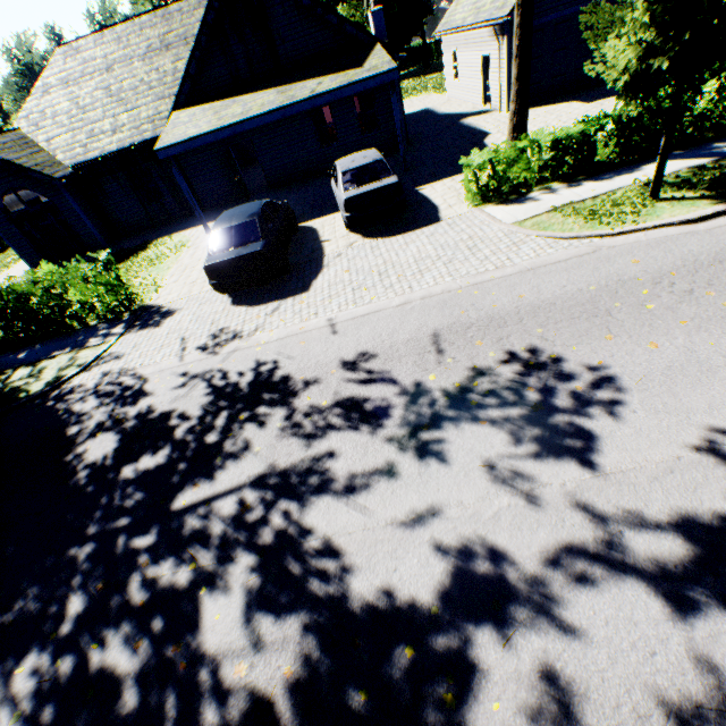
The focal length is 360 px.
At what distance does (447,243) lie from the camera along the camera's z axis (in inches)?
346

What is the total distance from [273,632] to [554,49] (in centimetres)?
2242

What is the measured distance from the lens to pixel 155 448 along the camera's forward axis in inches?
241

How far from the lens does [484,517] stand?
13.0ft

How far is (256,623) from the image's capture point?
12.4 ft

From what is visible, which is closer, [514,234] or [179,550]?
[179,550]

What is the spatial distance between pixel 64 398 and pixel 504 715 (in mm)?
9657

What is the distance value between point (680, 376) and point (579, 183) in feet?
22.5

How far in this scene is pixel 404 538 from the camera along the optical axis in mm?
4012

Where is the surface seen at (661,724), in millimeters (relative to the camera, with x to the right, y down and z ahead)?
(2142, 2589, 2602)

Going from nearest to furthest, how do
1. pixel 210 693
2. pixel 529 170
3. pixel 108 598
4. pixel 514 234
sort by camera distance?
pixel 210 693
pixel 108 598
pixel 514 234
pixel 529 170

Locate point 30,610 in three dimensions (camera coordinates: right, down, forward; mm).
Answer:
(-4160, 3097, 4535)

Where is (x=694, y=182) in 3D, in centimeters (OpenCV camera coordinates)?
(711, -387, 777)

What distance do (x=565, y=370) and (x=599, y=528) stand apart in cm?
222

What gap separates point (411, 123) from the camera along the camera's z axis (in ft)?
70.3

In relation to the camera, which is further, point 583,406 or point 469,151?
point 469,151

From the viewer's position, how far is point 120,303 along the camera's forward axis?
33.9 ft

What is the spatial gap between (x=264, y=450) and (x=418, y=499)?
2456 millimetres

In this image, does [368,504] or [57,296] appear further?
[57,296]

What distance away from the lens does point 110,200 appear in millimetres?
17672

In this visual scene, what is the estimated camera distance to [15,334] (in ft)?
37.3

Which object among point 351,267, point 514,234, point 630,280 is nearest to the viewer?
point 630,280

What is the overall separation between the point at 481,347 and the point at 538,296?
5.36ft
